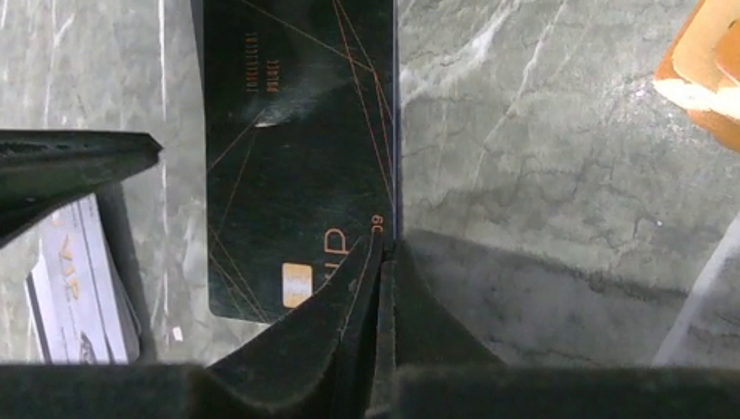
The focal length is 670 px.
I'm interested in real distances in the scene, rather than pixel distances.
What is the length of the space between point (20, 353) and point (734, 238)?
16.14 inches

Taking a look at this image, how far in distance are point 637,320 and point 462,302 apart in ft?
0.130

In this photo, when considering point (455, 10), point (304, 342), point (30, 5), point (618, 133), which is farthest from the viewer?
point (30, 5)

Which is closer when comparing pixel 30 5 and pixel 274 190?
pixel 274 190

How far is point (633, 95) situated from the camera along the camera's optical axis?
108mm

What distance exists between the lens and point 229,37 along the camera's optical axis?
0.583 ft

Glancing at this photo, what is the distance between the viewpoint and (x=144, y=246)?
0.261 meters

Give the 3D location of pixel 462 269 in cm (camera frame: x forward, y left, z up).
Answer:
(14.2, -2.0, -1.3)

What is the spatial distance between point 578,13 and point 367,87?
5.3 cm

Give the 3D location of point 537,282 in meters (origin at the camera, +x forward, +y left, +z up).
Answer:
(0.128, -0.032, -0.014)

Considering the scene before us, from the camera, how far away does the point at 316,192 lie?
163 mm

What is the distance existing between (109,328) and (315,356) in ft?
0.689

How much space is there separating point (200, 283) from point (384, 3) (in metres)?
0.124

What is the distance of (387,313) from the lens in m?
0.101

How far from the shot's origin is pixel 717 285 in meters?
0.102

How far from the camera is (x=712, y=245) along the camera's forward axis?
0.102 metres

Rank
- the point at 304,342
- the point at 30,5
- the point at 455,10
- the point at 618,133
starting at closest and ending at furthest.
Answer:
the point at 304,342 < the point at 618,133 < the point at 455,10 < the point at 30,5

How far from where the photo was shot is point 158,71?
0.237 m

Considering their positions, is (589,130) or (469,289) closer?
(589,130)

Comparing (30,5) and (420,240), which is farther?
(30,5)

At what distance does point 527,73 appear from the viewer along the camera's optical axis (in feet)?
0.405

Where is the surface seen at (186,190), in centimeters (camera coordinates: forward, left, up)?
(23.1, 6.1, 0.7)

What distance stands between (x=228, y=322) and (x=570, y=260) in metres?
0.130
